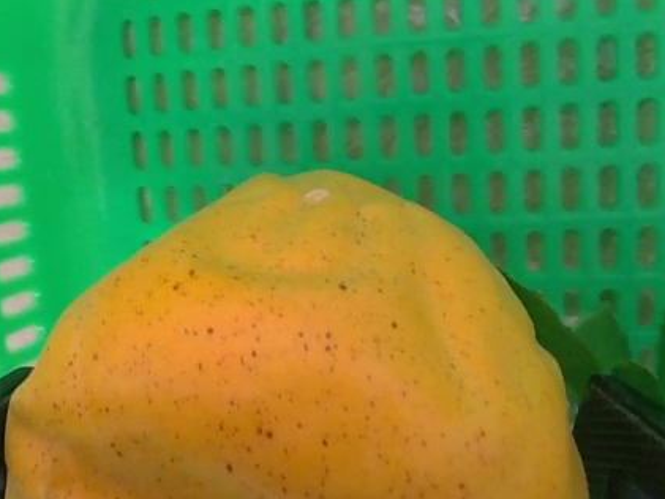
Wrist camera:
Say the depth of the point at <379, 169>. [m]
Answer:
around 0.123 meters
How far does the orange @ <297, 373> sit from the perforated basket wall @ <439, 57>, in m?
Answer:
around 0.074 meters
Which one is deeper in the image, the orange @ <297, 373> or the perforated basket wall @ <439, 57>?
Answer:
the perforated basket wall
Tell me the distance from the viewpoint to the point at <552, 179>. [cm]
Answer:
around 11.8 centimeters
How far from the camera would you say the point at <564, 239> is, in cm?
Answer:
around 12.1 centimeters
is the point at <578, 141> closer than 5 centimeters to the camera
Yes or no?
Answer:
no
